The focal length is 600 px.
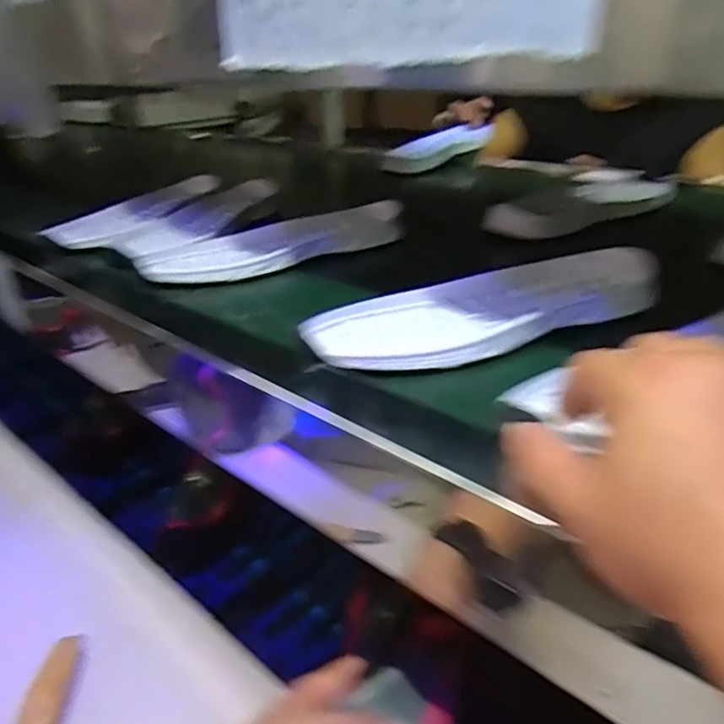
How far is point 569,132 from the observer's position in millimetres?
1462

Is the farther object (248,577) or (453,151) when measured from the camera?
(453,151)

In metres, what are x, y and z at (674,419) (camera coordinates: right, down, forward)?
(0.106, 0.020, 0.203)

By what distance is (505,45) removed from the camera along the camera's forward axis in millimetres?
293

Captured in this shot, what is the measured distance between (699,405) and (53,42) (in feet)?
3.408

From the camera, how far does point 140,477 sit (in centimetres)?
92.9

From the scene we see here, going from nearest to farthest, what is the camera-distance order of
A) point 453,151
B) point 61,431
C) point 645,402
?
point 645,402
point 61,431
point 453,151

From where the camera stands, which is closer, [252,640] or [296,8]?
[296,8]

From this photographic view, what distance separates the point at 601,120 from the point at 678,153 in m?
0.196

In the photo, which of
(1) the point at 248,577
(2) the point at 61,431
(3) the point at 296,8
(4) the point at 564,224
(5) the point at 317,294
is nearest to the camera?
(3) the point at 296,8

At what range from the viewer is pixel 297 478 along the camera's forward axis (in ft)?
2.549

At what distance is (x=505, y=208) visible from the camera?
643mm

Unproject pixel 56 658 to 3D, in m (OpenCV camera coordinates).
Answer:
(-0.274, 0.265, 0.533)

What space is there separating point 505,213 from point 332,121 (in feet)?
2.914

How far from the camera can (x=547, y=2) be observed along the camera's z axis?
271 millimetres

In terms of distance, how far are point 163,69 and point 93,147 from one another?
940mm

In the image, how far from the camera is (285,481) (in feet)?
2.501

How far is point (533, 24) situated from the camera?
0.280 metres

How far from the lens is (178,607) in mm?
678

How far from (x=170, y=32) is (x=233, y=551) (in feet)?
3.525

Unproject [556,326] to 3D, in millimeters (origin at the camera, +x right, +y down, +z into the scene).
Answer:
(133, -24, 408)

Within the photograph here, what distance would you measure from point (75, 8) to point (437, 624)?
102.4 centimetres

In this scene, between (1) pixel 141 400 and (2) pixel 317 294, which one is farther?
(1) pixel 141 400
